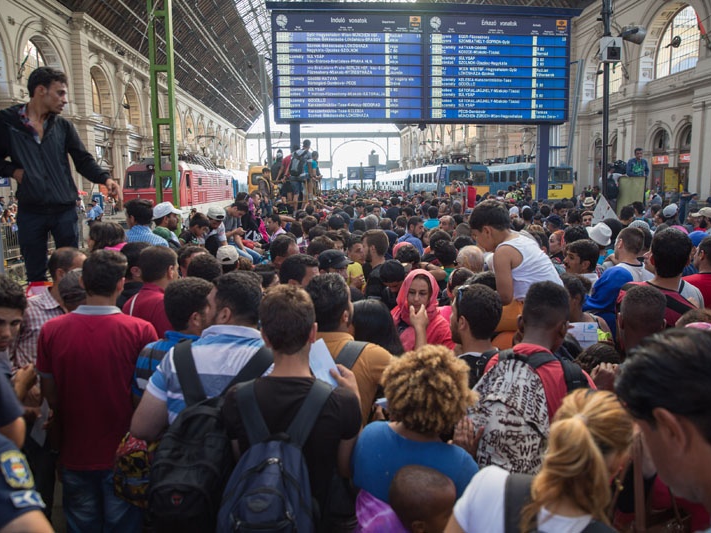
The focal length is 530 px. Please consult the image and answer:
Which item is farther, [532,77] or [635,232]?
[532,77]

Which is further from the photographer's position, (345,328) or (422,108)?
(422,108)

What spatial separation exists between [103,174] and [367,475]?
3150 mm

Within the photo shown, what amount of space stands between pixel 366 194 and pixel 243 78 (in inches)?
1197

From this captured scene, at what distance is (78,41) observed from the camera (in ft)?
83.0

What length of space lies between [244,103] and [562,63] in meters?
60.9

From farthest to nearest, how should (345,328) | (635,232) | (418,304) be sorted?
(635,232), (418,304), (345,328)

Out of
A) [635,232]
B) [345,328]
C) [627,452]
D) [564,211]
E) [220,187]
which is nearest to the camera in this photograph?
[627,452]

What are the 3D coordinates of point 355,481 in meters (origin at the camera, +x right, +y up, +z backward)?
(0.00, -0.84, -2.08)

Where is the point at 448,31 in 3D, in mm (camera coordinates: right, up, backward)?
(2502, 6314, -14220)

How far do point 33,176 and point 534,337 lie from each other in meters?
3.29

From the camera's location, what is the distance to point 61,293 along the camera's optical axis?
3.20 metres

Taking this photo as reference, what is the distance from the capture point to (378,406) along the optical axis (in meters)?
2.62

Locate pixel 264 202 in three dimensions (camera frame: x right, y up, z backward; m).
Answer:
(-2.16, 1.52, -12.62)

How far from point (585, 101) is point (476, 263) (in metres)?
31.5

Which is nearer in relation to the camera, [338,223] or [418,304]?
[418,304]

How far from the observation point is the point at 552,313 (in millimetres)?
2429

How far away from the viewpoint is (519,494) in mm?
1427

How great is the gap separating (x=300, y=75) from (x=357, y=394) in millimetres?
13006

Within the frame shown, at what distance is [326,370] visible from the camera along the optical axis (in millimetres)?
2344

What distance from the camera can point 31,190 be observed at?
11.7ft

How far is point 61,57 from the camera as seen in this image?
79.2 ft

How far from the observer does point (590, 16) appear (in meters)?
30.4
